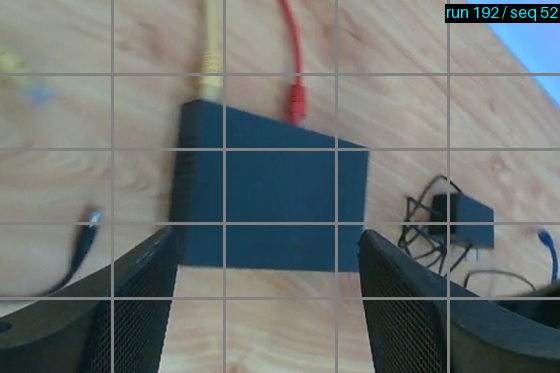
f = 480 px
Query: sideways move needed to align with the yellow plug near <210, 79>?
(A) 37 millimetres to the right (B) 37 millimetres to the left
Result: B
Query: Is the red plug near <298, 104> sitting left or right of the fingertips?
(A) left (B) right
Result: B
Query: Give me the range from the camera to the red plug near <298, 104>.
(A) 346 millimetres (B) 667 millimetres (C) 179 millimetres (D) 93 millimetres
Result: A
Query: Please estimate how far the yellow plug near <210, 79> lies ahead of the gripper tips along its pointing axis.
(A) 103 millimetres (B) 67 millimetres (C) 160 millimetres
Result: C
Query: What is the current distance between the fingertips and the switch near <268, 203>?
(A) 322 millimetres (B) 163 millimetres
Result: B
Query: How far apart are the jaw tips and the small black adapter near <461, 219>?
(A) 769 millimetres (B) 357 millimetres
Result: B
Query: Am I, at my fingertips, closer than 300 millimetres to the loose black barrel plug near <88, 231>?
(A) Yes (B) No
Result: A
